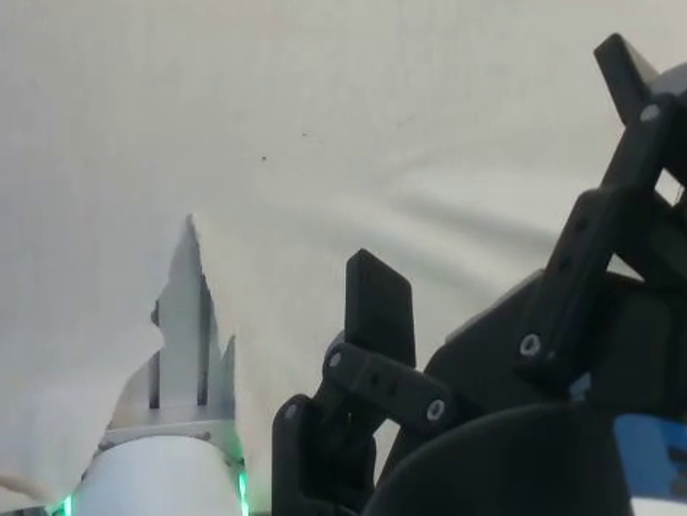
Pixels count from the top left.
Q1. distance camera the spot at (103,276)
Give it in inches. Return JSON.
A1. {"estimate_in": 26.0}

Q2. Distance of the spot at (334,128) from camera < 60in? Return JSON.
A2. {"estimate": true}

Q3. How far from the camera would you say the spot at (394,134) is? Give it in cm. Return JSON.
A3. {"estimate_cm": 63.5}

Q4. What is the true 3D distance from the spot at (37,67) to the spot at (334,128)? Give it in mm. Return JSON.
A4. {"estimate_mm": 194}

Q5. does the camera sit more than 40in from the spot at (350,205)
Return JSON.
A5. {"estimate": false}

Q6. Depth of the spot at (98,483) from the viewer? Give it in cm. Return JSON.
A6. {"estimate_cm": 73.9}

